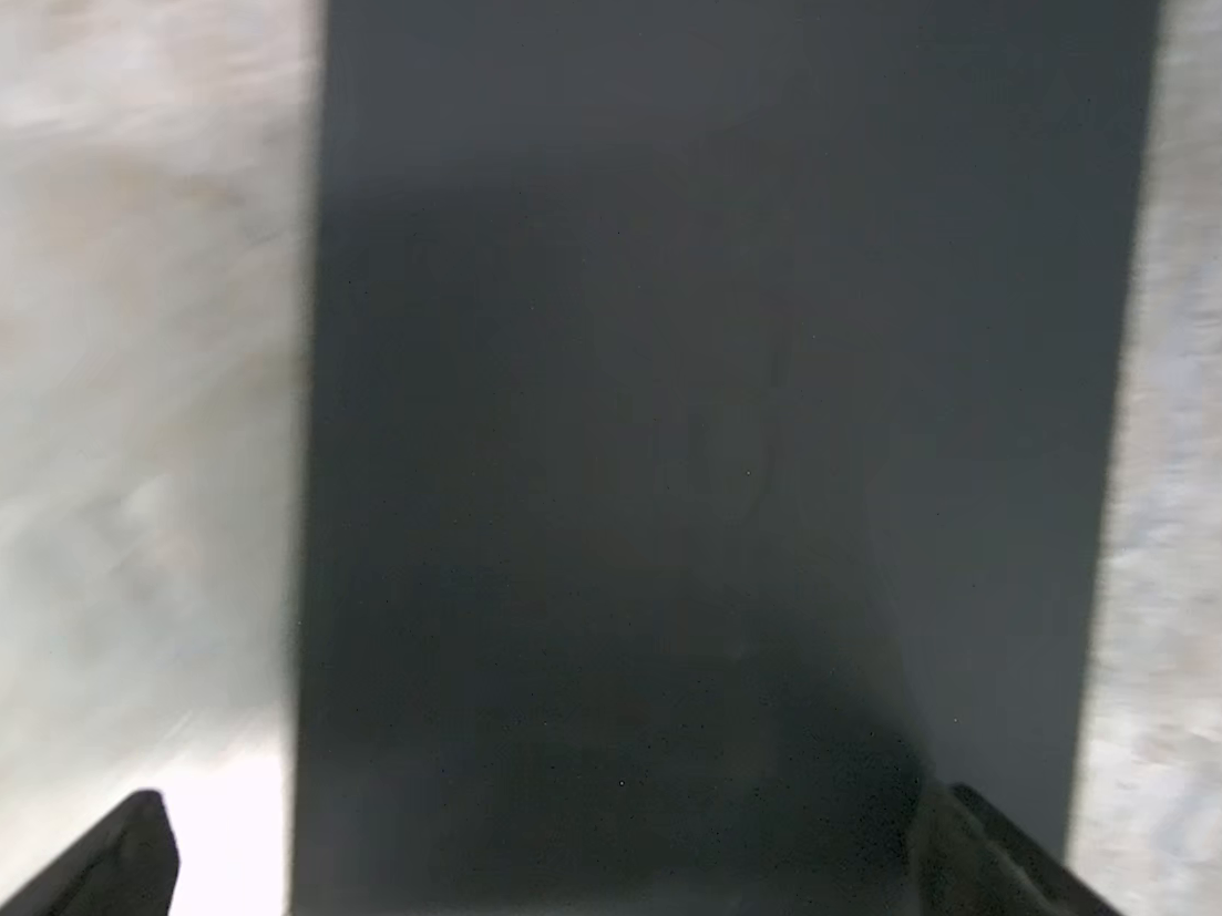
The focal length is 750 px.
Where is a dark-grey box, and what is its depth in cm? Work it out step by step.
Position in the image: (714, 211)
Edges: (310, 400), (1110, 438)
Apparent size = √((1110 − 310)² + (438 − 400)²) = 801 px
Real size ≈ 12.8 cm
Depth = focal length × real size ÷ apparent size = 750 × 12.8 ÷ 801 = 12.0 cm
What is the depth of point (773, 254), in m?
0.117
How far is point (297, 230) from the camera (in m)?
0.116
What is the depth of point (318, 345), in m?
0.117
